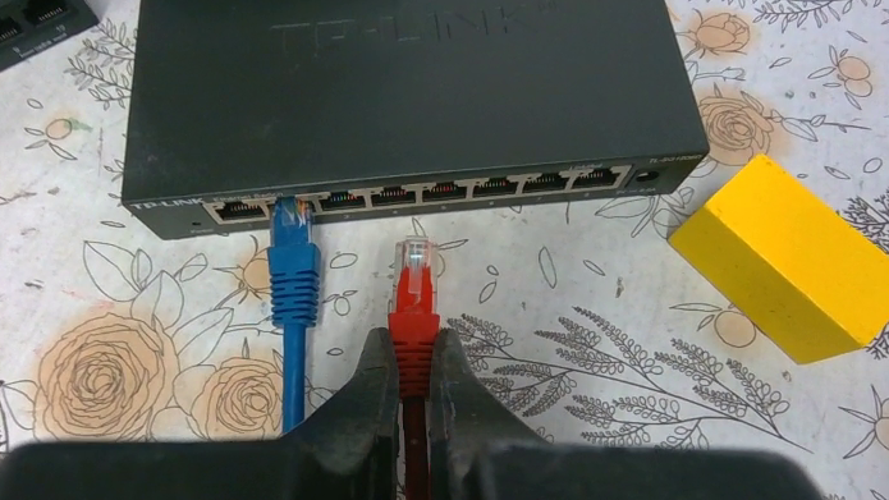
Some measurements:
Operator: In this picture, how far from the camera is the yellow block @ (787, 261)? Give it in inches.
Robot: 5.4 inches
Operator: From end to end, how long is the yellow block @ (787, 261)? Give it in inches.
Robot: 1.9 inches
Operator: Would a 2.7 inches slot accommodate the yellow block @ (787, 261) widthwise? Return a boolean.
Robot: true
